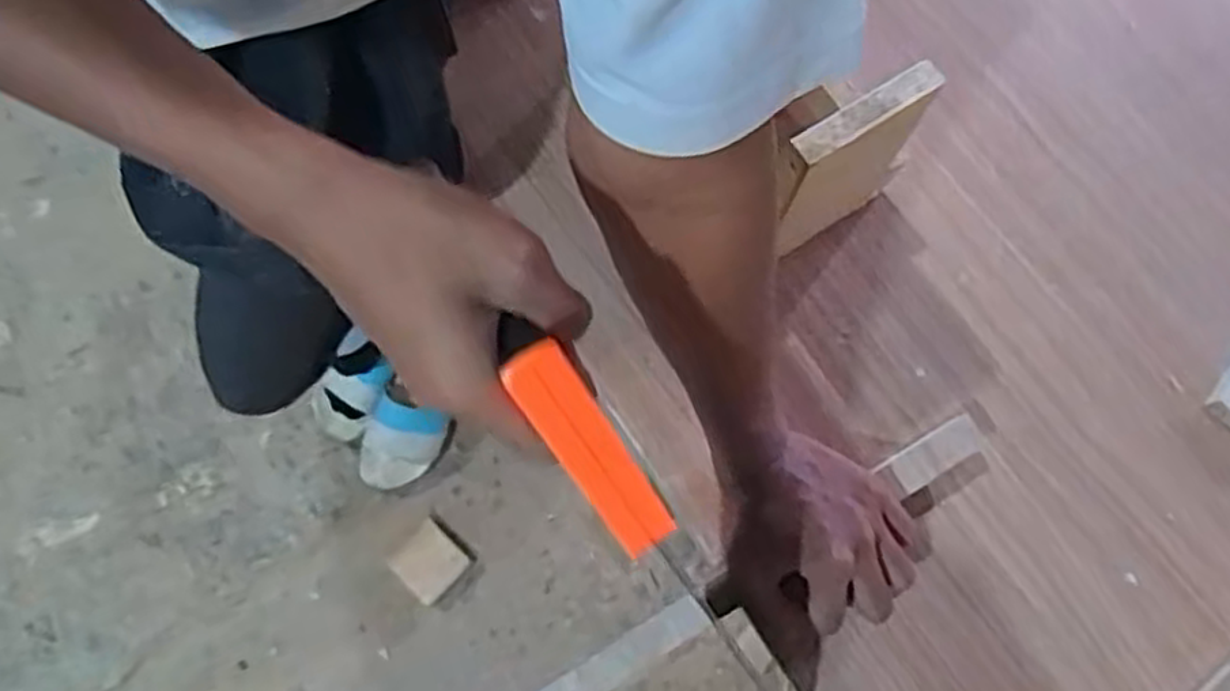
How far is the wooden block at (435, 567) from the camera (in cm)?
128.7
